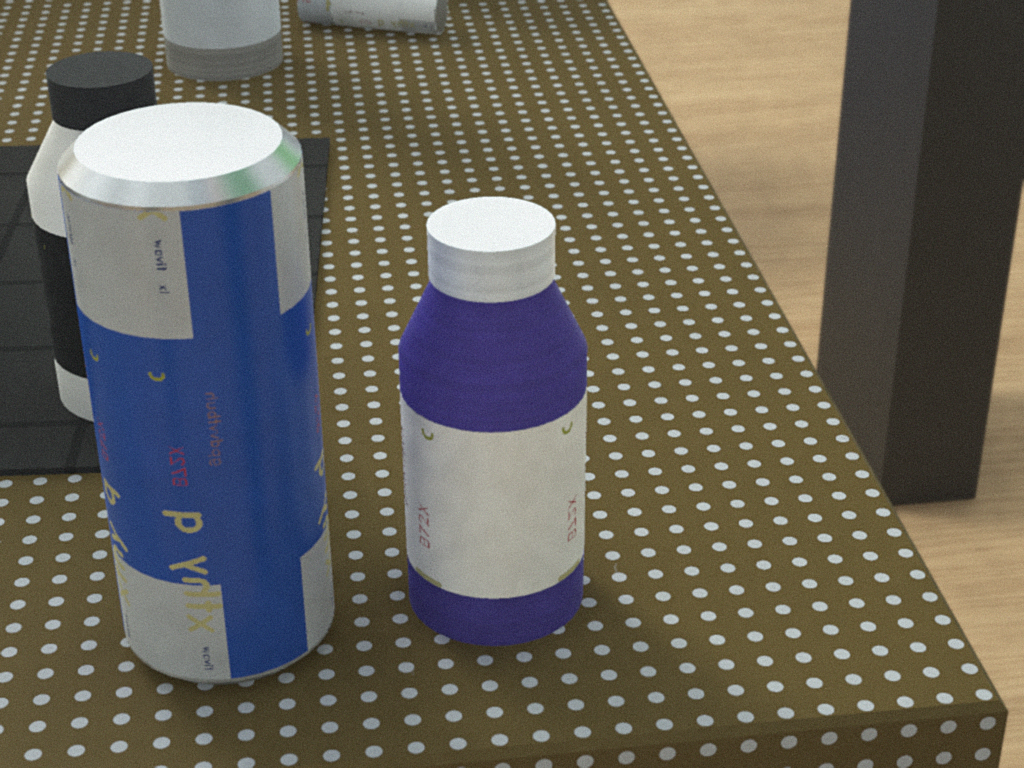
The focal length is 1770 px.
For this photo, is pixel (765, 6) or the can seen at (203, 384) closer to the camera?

can seen at (203, 384)

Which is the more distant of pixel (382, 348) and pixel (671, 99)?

pixel (671, 99)

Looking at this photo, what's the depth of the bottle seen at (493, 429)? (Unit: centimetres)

41.4

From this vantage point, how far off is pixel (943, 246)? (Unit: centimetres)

173.0

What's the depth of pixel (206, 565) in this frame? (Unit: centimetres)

41.1

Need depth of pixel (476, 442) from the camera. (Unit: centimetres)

41.6

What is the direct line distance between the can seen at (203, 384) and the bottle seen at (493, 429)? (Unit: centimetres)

7.0

